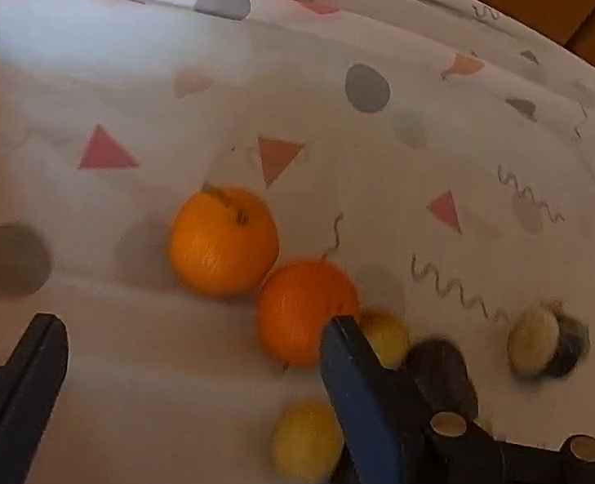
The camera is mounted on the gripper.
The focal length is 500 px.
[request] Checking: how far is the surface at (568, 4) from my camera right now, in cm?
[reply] Close to 39.9 centimeters.
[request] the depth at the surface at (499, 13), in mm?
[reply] The depth is 400 millimeters.
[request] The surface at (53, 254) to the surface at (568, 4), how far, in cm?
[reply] It comes to 48.6 centimeters.
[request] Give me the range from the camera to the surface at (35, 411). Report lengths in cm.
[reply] I'd estimate 8.3 centimeters.
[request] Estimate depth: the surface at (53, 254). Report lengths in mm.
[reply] Somewhere near 169 millimeters.
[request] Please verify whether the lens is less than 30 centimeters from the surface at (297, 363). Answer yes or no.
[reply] Yes
